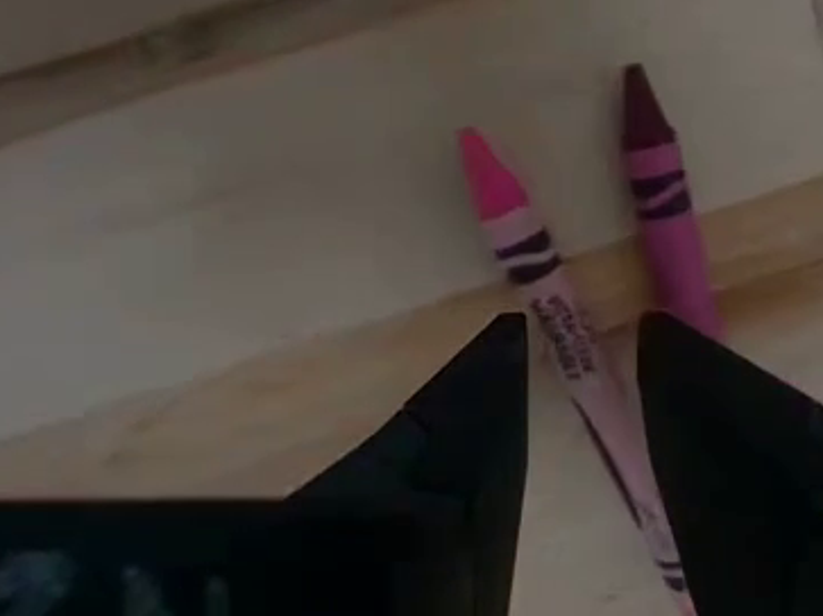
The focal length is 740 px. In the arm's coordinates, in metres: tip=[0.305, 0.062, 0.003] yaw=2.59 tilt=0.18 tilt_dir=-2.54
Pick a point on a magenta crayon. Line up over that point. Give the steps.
Magenta crayon: pixel (522, 243)
Spot straight below the gripper: (585, 326)
Offset right in the picture: about -0.010 m
Offset up in the picture: about 0.014 m
Picture right, in the arm's axes = (cos(yaw), sin(yaw)) = (cos(2.59), sin(2.59)) = (-0.852, 0.524)
Picture up, in the arm's axes = (-sin(yaw), cos(yaw)) = (-0.524, -0.852)
Move = offset right * picture right + offset up * picture up = -0.010 * (-0.852, 0.524) + 0.014 * (-0.524, -0.852) = (0.001, -0.017) m
Target = tip + move = (0.305, 0.062) + (0.001, -0.017) = (0.306, 0.045) m
Distance to move = sqrt(0.001^2 + (-0.017)^2) = 0.017 m
Lined up to begin with (within 0.02 m)? 0.017 < 0.02, so yes
